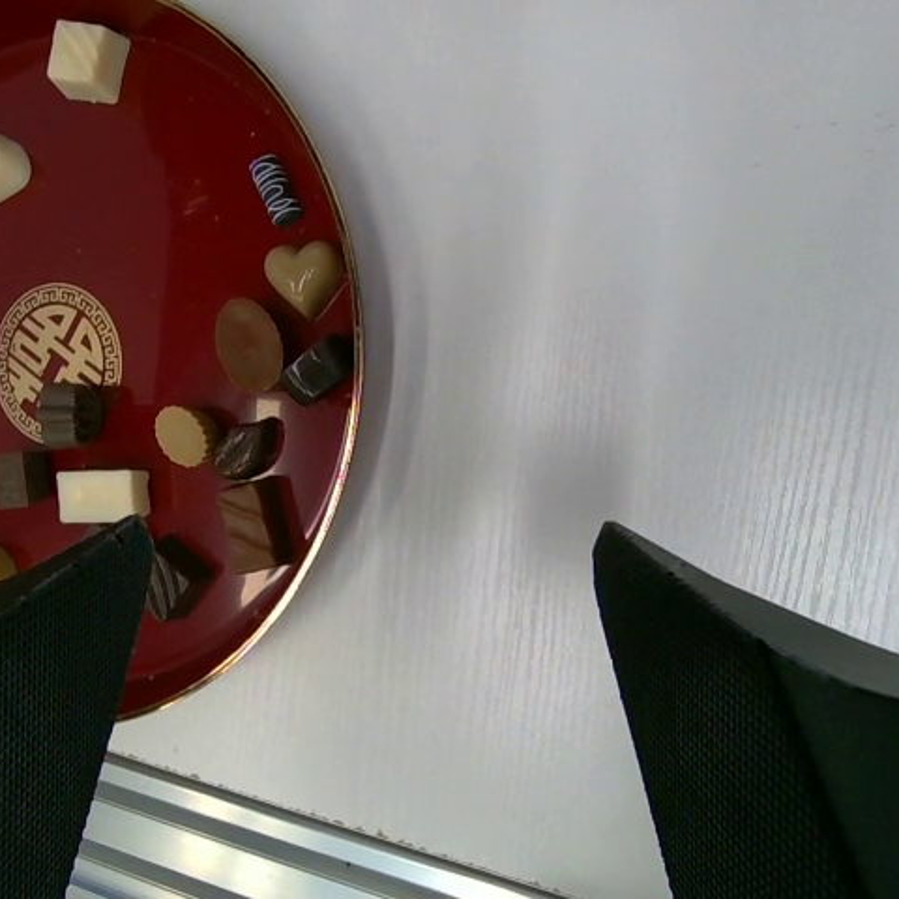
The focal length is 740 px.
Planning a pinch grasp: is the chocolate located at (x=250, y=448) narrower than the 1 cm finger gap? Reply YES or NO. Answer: NO.
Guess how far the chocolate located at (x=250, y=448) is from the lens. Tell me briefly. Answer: 27.6 cm, roughly.
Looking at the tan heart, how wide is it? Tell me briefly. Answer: 2.7 cm wide.
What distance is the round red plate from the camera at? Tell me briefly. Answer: Approximately 29.9 cm.
